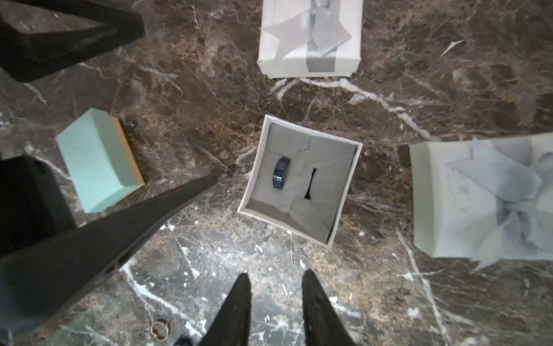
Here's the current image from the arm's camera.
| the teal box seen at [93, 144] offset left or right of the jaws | Left: 17.1 centimetres |
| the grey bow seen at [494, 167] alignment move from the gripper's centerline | Right: 13.6 centimetres, up: 3.6 centimetres |
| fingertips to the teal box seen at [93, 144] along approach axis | 10.7 centimetres |
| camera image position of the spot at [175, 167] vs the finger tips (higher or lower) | Higher |
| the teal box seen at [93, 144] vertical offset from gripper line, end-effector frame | Up: 2.9 centimetres |
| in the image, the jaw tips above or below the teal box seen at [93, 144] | Below |
